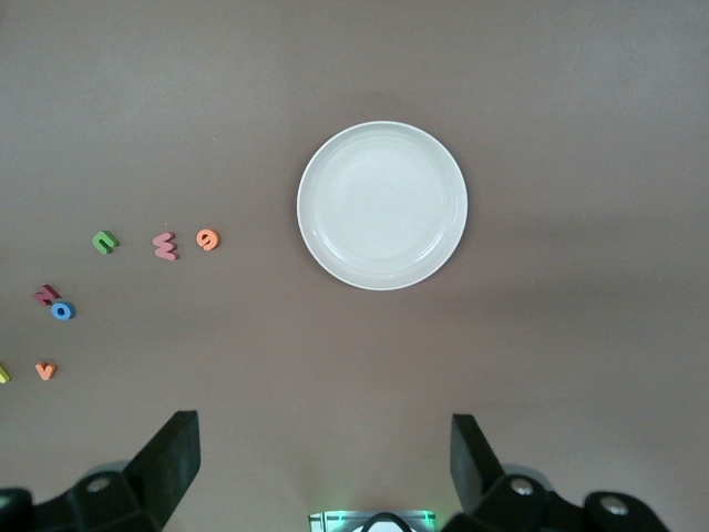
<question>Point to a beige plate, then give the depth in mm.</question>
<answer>(383, 206), 520 millimetres</answer>
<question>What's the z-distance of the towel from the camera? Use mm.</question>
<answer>No towel in view, so I can't say.</answer>
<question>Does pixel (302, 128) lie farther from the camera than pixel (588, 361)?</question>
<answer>No.</answer>
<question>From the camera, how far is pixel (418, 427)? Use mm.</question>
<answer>About 617 millimetres from the camera.</answer>
